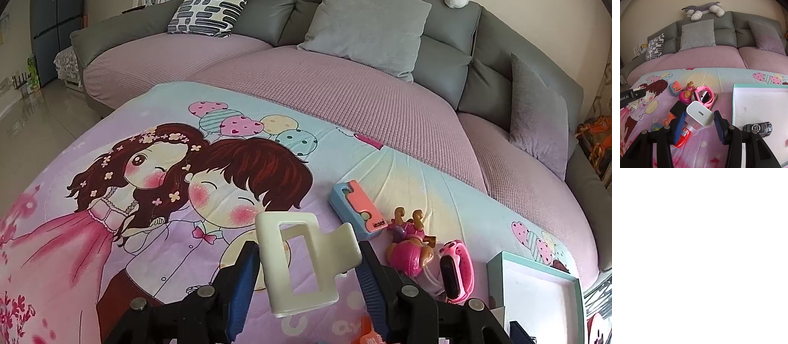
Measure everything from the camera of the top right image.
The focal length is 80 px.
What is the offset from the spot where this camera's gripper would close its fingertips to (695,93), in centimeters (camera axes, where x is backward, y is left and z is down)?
(-7.2, 1.4, -2.6)

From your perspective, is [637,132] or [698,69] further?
[698,69]

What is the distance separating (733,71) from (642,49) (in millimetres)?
1976

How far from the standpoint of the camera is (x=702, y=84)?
284mm

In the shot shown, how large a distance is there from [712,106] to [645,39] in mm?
2012

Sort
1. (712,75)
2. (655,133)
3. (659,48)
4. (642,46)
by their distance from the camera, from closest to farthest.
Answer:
(655,133) < (712,75) < (659,48) < (642,46)

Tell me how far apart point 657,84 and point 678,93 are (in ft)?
0.538

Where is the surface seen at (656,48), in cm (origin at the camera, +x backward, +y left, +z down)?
(-89.5, 65.1, -51.8)

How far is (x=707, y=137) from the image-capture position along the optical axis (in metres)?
0.143

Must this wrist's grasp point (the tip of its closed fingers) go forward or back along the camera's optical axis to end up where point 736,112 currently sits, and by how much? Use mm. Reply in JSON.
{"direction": "forward", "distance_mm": 49}

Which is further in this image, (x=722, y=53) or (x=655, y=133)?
(x=722, y=53)

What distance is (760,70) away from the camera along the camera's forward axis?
14.02 inches

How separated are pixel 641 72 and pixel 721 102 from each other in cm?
90.5

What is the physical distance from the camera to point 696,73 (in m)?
0.345

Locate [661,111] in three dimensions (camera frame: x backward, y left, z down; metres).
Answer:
(-0.217, 0.135, 0.087)

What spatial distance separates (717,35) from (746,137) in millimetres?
938

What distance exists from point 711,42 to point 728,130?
80.5 cm

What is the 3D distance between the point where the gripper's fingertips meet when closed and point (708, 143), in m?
0.078

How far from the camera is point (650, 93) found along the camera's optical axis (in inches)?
11.50

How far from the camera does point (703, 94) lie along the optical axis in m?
0.208

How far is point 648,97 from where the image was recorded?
28.1 centimetres

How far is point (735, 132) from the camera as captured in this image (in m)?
0.063

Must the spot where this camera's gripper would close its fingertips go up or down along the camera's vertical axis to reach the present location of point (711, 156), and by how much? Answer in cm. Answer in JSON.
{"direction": "down", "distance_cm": 9.2}

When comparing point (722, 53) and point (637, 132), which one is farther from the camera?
point (722, 53)

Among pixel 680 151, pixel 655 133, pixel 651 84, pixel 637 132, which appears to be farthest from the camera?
pixel 651 84

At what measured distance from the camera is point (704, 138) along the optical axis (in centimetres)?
14.4

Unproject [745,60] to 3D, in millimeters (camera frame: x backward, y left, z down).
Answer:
(-479, -288, -169)
